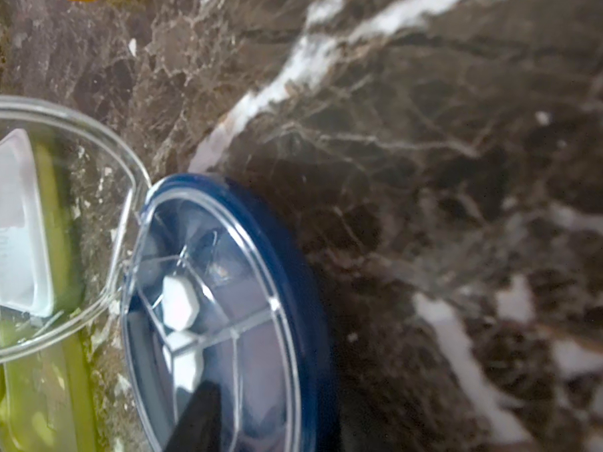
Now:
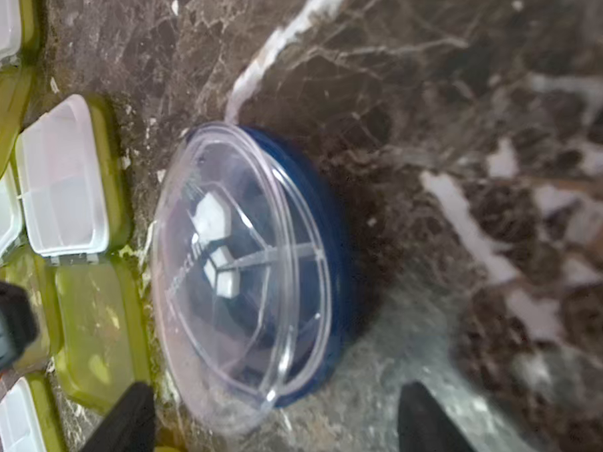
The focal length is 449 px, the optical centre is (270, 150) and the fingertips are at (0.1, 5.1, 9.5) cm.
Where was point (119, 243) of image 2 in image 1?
[67, 302]
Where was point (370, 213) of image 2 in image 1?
[352, 327]
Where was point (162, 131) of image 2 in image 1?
[117, 185]
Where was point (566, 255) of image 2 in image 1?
[591, 429]
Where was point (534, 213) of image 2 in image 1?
[552, 371]
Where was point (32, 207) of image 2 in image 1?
out of view
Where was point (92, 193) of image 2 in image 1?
[34, 244]
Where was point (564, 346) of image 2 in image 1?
out of view
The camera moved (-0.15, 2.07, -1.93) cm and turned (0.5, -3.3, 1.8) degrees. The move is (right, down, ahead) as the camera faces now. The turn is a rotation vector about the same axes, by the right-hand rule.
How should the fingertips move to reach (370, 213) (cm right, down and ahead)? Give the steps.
In image 1: (352, 327)
Lens distortion: small
Corrected for the turn = (352, 327) rotated by (-0.5, 3.3, -1.8) degrees = (385, 331)
Shift in y = 331 − 213 = 118 px
Pixels from centre = 331 − 150 = 181 px
Depth = (focal length × move down − pixels from centre × move ahead) ÷ shift = (449 × 2.07 − 181 × (-1.93)) ÷ 118 = (929.43 − (-349.33)) ÷ 118 = 1278.76 ÷ 118 = 10.8 cm
Right of the camera = (x − centre x) × depth ÷ focal length = (370 − 270) × 10.8 ÷ 449 = 2.4 cm
Down from the camera = (y − centre y) × depth ÷ focal length = (213 − 150) × 10.8 ÷ 449 = 1.5 cm
Offset = (right, down, depth) − fingertips = (2.4, 1.5, 10.8) − (0.1, 5.1, 9.5) = (2.3, -3.6, 1.3) cm
Is that point where the fingertips would close? no
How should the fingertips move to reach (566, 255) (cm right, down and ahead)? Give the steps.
In image 1: (591, 429)
Lens distortion: small
Corrected for the turn = (591, 429) rotated by (-0.5, 3.3, -1.8) degrees = (643, 436)
Shift in y = 436 − 255 = 181 px
Pixels from centre = 436 − 150 = 286 px
Depth = (focal length × move down − pixels from centre × move ahead) ÷ shift = (449 × 2.07 − 286 × (-1.93)) ÷ 181 = (929.43 − (-551.98)) ÷ 181 = 1481.41 ÷ 181 = 8.2 cm
Right of the camera = (x − centre x) × depth ÷ focal length = (566 − 270) × 8.2 ÷ 449 = 5.4 cm
Down from the camera = (y − centre y) × depth ÷ focal length = (255 − 150) × 8.2 ÷ 449 = 1.9 cm
Offset = (right, down, depth) − fingertips = (5.4, 1.9, 8.2) − (0.1, 5.1, 9.5) = (5.3, -3.2, -1.3) cm
Is that point where the fingertips would close? no
